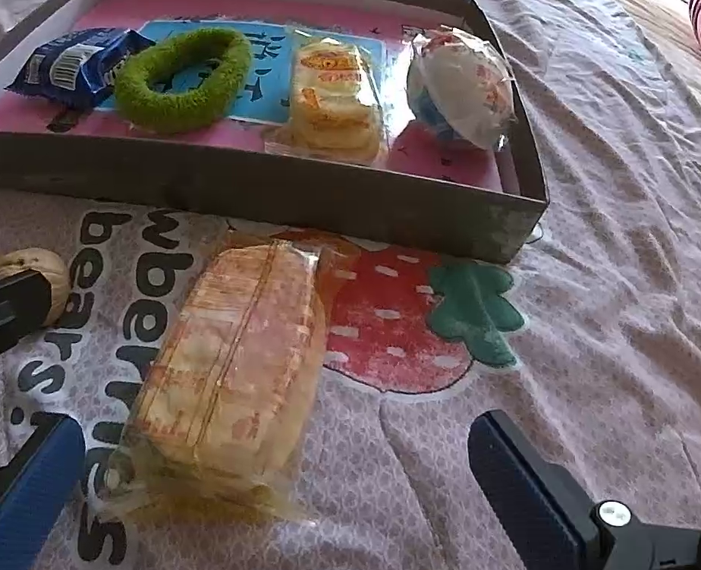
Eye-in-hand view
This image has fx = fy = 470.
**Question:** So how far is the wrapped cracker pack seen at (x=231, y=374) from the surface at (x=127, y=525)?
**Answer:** Somewhere around 5.2 cm.

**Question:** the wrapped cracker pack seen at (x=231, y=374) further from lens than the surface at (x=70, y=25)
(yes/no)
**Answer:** no

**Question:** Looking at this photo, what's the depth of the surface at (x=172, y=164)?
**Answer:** It's roughly 16.4 cm from the lens.

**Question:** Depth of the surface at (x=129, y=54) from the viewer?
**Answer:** About 21.6 cm.

